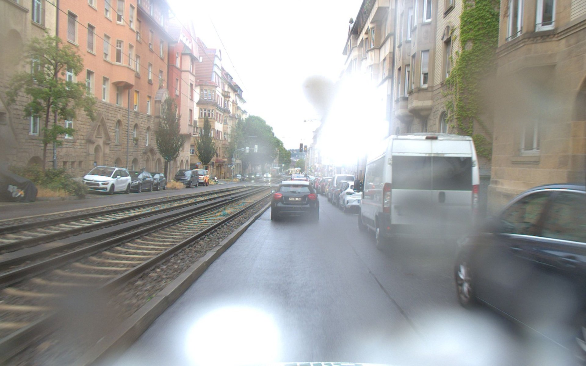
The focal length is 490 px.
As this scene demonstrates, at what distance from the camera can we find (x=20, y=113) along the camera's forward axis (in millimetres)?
28384

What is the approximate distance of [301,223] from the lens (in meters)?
17.3

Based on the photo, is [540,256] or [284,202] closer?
[540,256]

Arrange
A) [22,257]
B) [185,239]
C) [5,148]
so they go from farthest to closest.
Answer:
[5,148]
[185,239]
[22,257]

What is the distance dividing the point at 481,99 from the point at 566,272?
1864cm

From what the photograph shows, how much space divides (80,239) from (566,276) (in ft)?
30.7

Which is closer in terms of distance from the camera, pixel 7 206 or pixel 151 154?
pixel 7 206

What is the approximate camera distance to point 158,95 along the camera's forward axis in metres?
55.4

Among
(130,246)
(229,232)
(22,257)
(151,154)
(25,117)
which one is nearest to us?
(22,257)

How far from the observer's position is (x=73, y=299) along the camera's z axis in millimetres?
6267

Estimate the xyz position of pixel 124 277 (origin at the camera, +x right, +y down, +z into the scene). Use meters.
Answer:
(-2.44, 1.30, 6.92)

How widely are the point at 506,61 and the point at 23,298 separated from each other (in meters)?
14.2

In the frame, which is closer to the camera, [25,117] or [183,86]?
[25,117]

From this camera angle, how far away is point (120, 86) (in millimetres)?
42928

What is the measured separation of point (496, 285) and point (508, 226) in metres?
0.62

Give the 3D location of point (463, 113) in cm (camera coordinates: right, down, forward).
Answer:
(713, -273, 2127)

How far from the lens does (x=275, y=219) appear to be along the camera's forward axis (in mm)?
17199

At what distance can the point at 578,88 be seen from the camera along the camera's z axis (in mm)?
12192

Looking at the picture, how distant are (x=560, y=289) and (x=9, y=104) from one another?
26.5 m

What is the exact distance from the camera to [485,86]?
20.7 meters

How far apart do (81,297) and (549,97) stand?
500 inches

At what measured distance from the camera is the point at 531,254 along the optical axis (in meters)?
4.60

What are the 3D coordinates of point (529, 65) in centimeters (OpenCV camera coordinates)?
(646, -306, 1376)
